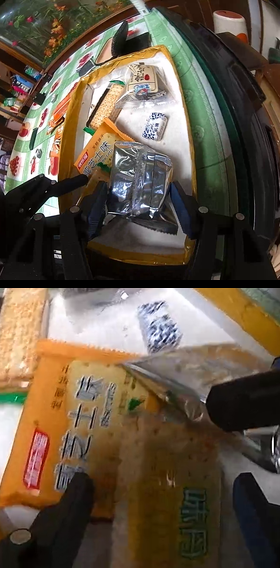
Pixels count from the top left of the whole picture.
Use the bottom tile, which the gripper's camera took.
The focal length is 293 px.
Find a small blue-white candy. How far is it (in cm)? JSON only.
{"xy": [159, 325], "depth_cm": 18.1}
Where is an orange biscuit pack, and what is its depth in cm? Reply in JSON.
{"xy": [67, 424], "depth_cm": 13.4}
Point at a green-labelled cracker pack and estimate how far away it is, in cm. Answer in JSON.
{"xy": [166, 534], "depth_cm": 10.9}
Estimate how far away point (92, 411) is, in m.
0.140
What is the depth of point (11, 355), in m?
0.160
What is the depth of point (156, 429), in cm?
12.6
